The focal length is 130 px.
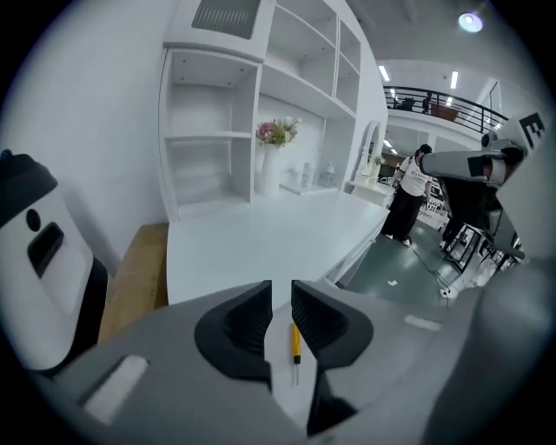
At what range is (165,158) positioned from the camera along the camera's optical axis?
0.263m

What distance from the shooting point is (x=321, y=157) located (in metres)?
0.894

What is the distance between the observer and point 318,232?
0.374 m

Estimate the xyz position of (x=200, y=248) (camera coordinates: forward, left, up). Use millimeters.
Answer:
(266, 178, -64)

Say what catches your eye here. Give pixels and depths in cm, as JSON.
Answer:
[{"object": "screwdriver", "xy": [295, 341], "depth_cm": 26.1}]

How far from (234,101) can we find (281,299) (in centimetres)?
68.3

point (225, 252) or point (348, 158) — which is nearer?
point (225, 252)

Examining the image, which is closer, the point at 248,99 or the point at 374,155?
the point at 248,99

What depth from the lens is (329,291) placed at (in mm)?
73

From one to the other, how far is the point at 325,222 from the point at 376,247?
1723 mm

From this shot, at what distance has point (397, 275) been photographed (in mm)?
1132

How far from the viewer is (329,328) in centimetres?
5.5

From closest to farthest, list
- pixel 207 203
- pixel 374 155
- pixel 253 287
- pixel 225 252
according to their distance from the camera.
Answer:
1. pixel 253 287
2. pixel 225 252
3. pixel 207 203
4. pixel 374 155

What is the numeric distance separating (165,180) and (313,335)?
43.8cm

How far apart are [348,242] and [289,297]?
239 mm

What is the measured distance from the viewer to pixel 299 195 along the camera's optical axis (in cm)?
66.8

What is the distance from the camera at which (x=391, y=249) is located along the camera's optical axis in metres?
1.575

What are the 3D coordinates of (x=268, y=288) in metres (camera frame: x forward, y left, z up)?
(0.097, 0.008, -0.055)
